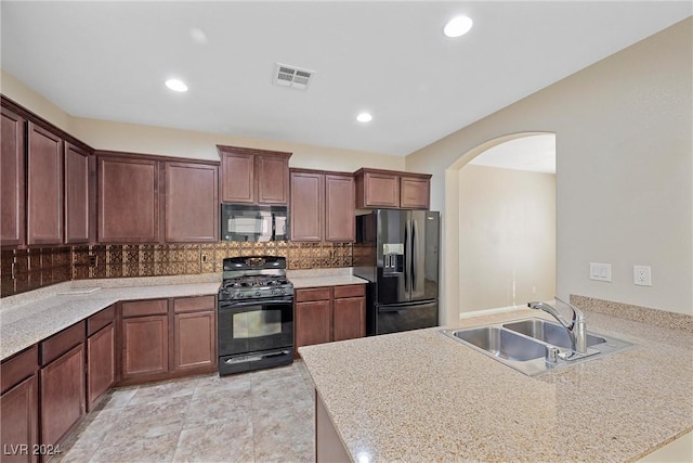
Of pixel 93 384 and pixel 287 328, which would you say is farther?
pixel 287 328

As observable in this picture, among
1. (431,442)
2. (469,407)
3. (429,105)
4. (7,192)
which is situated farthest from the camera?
(429,105)

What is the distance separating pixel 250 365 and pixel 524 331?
2.57m

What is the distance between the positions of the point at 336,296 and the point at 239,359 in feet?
3.99

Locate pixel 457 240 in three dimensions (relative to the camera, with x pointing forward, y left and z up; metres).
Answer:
(3.79, -1.45, -0.11)

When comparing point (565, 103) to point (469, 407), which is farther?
point (565, 103)

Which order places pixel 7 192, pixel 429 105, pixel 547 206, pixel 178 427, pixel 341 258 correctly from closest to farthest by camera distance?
pixel 7 192
pixel 178 427
pixel 429 105
pixel 341 258
pixel 547 206

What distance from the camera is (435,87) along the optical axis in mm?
2475

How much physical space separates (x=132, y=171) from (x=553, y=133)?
401cm

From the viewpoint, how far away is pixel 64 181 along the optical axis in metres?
2.45

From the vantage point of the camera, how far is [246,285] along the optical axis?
3.17 m

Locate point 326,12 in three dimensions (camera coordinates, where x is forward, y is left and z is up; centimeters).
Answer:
(165, 11, 124)

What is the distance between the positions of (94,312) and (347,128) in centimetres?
294

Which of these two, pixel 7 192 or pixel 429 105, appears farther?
pixel 429 105

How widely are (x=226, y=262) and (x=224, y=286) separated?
0.43 m

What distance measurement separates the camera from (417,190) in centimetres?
399

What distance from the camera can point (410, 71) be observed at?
2238 mm

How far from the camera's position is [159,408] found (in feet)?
8.03

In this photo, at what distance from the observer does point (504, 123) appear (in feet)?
9.33

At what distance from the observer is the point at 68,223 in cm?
251

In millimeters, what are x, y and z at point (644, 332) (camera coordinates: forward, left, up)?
(1684, -1731, -584)

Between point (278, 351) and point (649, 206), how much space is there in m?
3.32

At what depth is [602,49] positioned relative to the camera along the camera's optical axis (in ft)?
6.43
